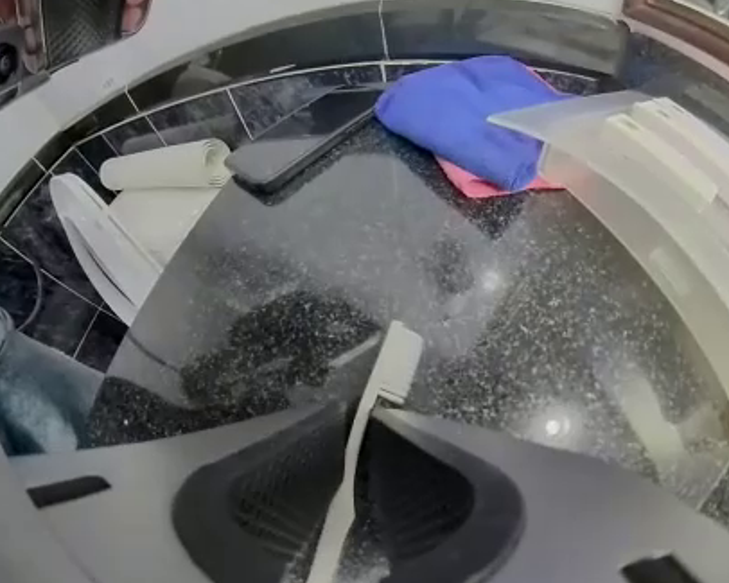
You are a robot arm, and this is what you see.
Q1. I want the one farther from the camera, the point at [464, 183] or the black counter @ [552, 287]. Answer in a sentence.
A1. The point at [464, 183] lies farther out.

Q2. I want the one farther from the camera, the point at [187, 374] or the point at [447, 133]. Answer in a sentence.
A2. The point at [447, 133] lies farther out.

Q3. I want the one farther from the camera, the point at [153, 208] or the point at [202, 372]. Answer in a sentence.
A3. The point at [153, 208] lies farther out.

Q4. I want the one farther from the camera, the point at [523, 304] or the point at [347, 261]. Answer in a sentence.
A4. The point at [347, 261] lies farther out.

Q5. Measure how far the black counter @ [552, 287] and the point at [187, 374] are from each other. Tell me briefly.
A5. 19.7 cm

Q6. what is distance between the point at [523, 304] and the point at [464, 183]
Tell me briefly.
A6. Straight line: 8.3 cm.

